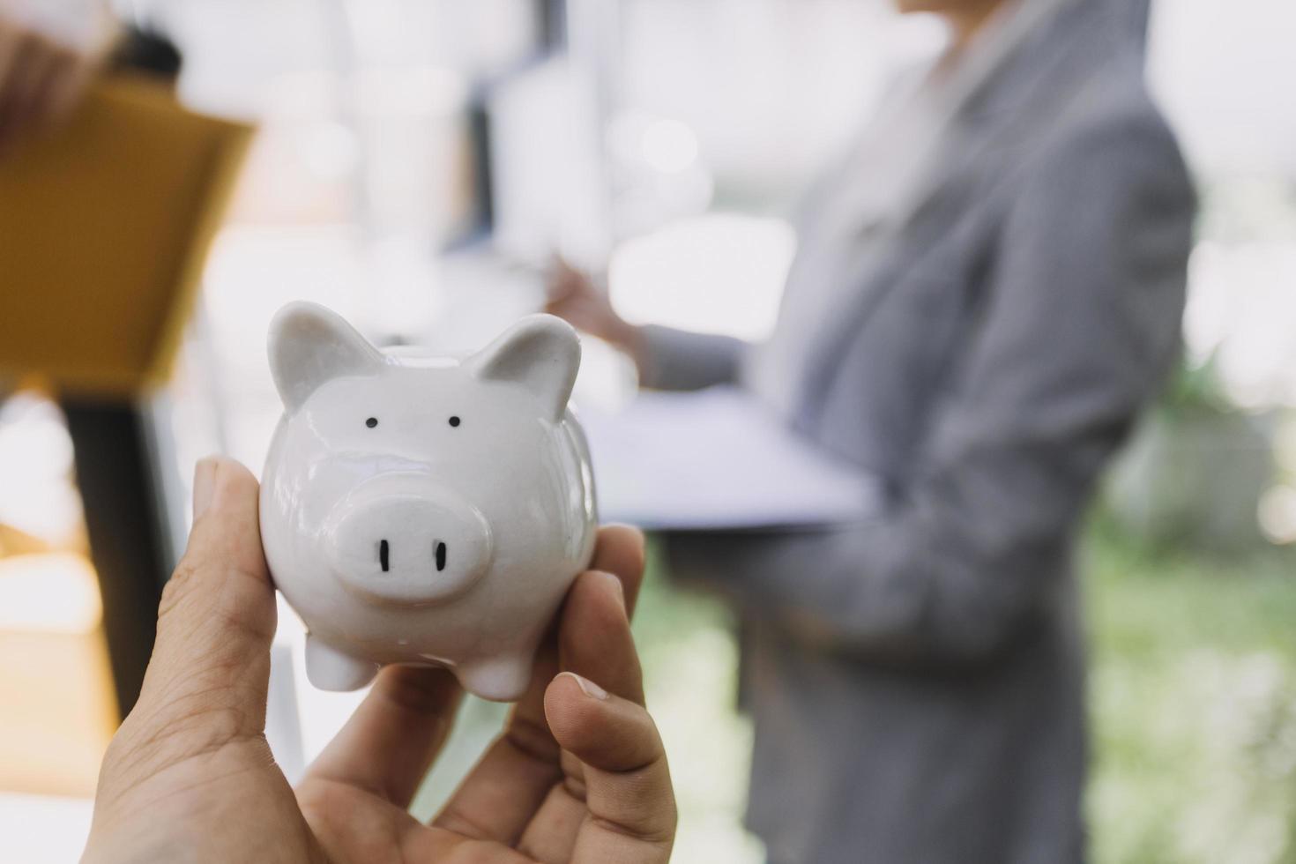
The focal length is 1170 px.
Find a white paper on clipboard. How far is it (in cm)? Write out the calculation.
Pixel: (718, 468)
Edge pixels: (592, 444), (882, 496)
Size in pixels = √((882 - 592)² + (496 - 444)²) = 295 px
Physical size ≈ 24.0 cm
Distance from the camera = focal length × physical size / size in pixels = 1170 × 24.0 / 295 = 95.2 cm
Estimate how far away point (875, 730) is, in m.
1.004
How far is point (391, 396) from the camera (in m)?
0.608
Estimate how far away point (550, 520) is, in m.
0.612
